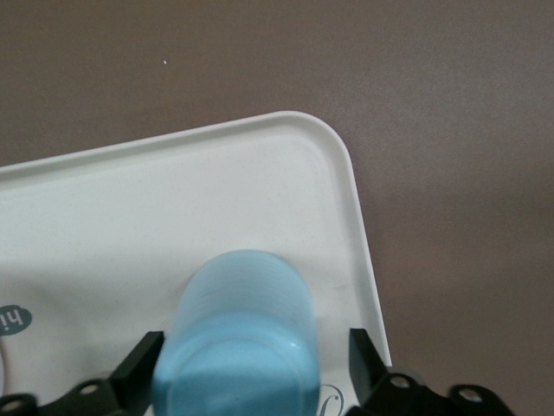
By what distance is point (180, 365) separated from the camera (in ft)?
0.367

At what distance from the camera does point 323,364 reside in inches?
7.56

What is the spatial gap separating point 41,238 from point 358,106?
0.623 ft

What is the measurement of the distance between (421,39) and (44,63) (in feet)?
0.691

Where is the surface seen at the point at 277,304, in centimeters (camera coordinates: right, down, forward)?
(-0.1, 3.7, 13.2)

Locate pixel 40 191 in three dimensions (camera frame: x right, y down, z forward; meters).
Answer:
(-0.129, -0.011, 0.179)

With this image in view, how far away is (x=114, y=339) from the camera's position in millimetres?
184

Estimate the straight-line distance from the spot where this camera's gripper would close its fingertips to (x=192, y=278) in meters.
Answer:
0.049

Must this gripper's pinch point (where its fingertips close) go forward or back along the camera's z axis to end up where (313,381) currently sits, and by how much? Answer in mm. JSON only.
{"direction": "back", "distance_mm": 47}

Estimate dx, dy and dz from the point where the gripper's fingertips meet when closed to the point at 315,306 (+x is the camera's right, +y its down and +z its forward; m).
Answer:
(0.031, -0.008, 0.027)

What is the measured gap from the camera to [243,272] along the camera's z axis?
0.163 m

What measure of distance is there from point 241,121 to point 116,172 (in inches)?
2.90

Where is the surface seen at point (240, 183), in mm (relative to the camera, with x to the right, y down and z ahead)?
(-22, -16, 186)

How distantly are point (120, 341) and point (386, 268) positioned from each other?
0.510ft

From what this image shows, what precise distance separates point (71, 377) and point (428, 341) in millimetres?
204

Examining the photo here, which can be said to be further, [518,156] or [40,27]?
[518,156]

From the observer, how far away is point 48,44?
0.178m

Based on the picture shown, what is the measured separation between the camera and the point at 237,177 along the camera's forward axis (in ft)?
0.611

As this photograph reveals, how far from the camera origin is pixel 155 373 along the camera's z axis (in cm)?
11.4

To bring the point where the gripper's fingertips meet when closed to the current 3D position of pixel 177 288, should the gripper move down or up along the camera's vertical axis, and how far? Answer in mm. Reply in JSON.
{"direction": "up", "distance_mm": 20}

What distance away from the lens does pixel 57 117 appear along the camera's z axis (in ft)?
0.589

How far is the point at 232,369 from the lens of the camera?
111 millimetres

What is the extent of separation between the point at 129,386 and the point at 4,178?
0.137m
